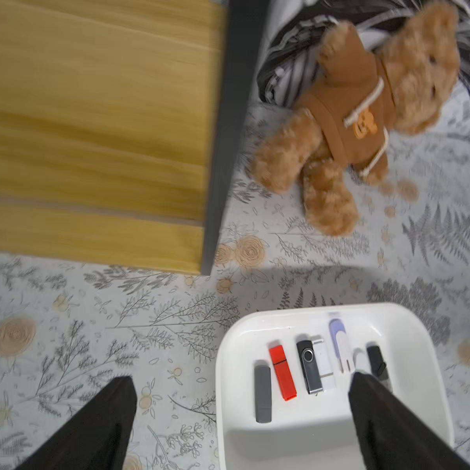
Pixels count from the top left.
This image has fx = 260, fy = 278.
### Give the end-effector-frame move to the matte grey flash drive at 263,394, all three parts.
1.3 in to the right, 8.1 in down, 5.2 in forward

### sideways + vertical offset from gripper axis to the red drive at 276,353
2.0 in to the right, 7.0 in down

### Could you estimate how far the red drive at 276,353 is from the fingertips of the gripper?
9.7 in

